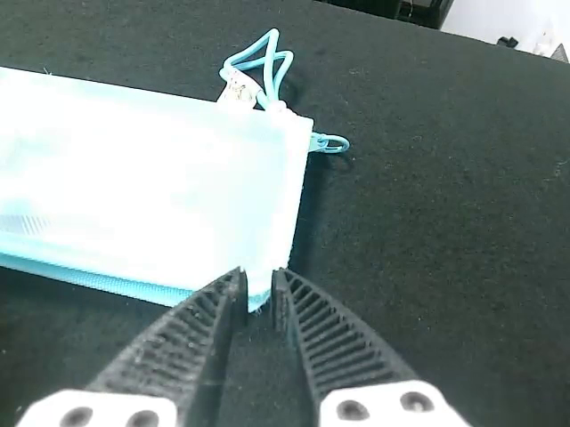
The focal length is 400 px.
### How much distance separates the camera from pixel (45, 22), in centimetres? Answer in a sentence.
From the viewpoint of this photo, pixel (45, 22) is 31.6cm away.

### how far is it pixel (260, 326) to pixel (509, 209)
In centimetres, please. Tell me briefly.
Straight-line distance, pixel (260, 326) to pixel (509, 209): 16.9cm.

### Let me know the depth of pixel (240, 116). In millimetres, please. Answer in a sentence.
From the viewpoint of this photo, pixel (240, 116) is 237mm away.

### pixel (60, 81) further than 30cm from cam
no

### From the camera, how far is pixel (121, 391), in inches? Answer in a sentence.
Pixel (121, 391) lies at roughly 3.1in from the camera.

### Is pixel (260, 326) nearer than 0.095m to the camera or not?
no

